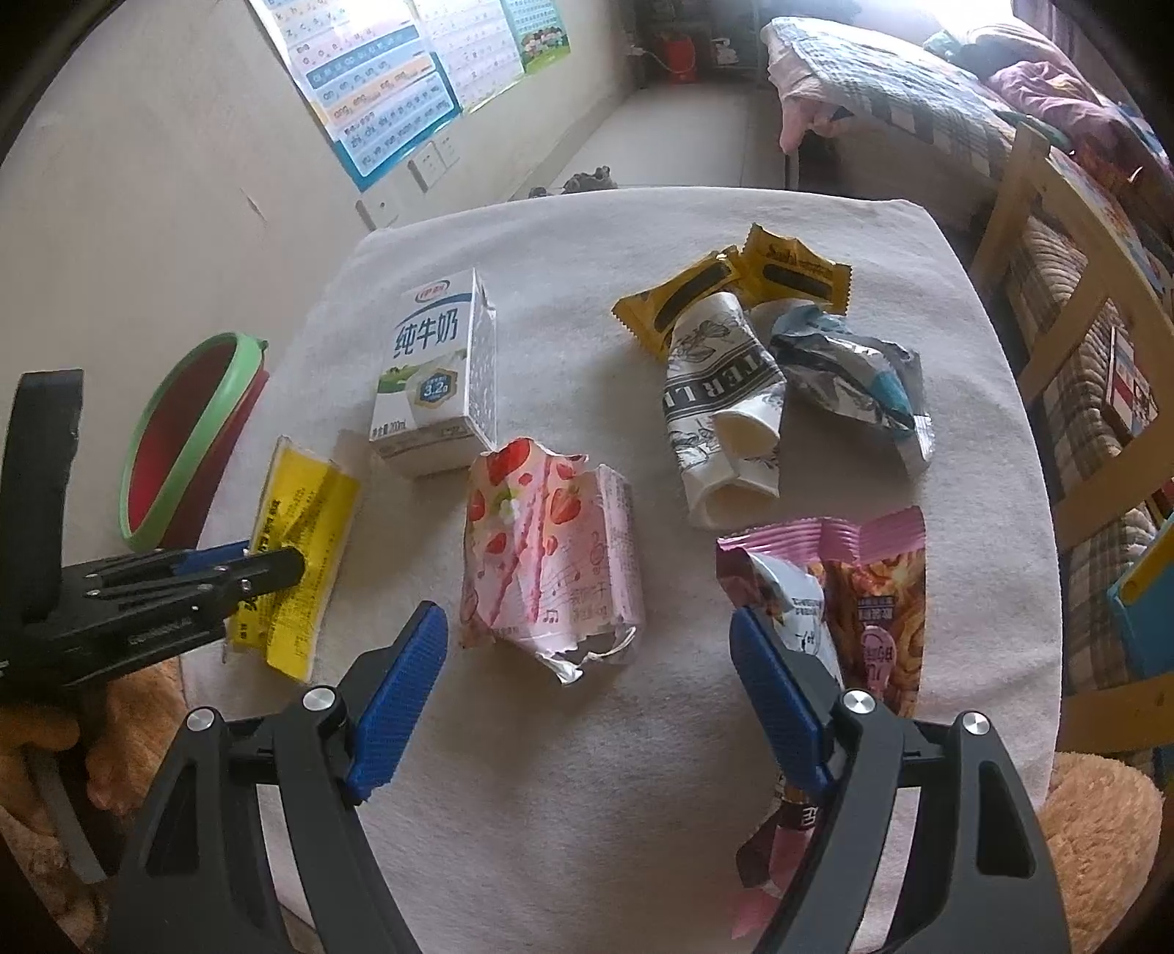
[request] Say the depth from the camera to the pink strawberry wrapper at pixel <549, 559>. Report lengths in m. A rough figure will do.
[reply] Its depth is about 0.16 m.
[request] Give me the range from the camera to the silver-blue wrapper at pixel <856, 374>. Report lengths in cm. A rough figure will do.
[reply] Somewhere near 15 cm.
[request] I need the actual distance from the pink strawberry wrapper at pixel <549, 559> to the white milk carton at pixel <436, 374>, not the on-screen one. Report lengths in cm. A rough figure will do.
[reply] It's about 10 cm.
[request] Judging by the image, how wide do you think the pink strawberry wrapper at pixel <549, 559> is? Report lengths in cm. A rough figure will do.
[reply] Best guess: 7 cm.
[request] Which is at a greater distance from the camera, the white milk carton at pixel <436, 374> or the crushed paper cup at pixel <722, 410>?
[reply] That would be the white milk carton.
